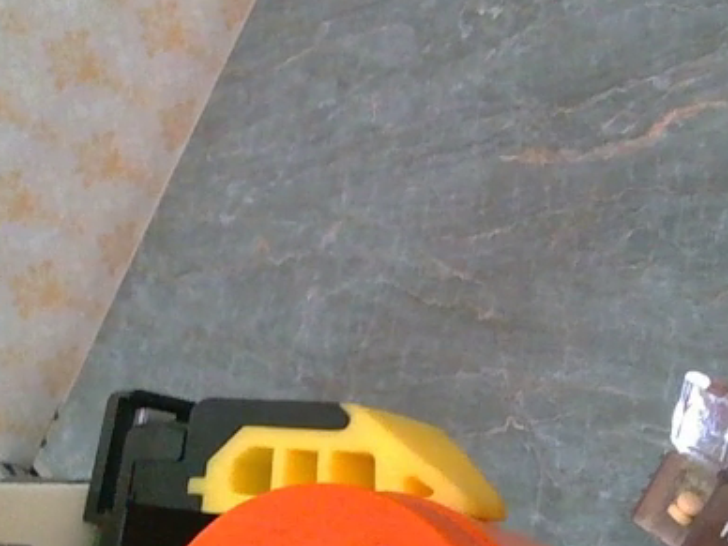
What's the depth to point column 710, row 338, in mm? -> Looks like 341 millimeters.
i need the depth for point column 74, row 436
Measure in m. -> 0.677 meters from the camera.
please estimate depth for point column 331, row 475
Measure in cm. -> The depth is 15.4 centimeters.
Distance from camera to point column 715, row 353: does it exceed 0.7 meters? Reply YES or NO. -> NO
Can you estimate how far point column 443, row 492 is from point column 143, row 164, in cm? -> Roughly 70.0 centimeters in a straight line.
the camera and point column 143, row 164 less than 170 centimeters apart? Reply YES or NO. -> YES
